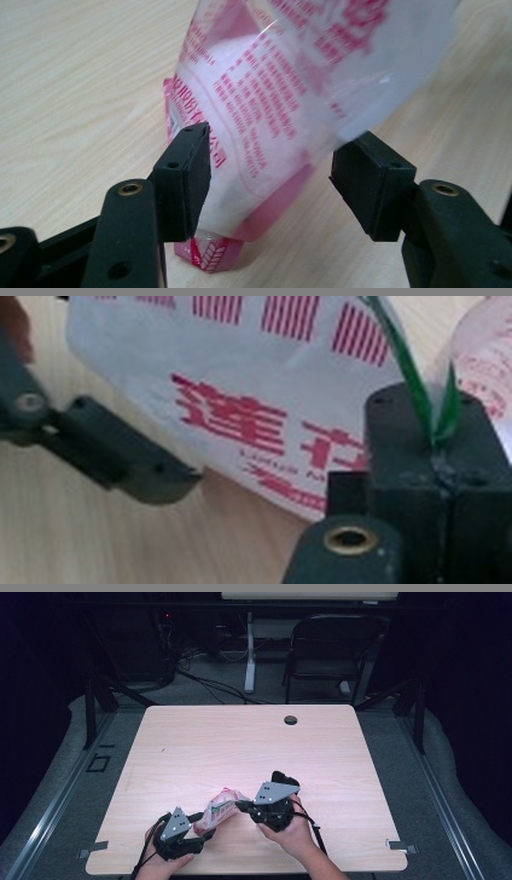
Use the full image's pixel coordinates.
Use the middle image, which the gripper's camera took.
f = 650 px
Determine whether point (457, 428) is positioned farther from the camera than point (144, 532). (yes/no) Answer: no
Determine whether point (231, 555) is positioned farther from the camera than point (272, 347). (yes/no) Answer: yes
How far into the scene is point (344, 463), counting from the camera? Give it in centimeters. Answer: It's 14.5 centimetres away.
Distance of point (278, 386) from the lens? Give it in centimeters. Answer: About 13.2 centimetres from the camera.
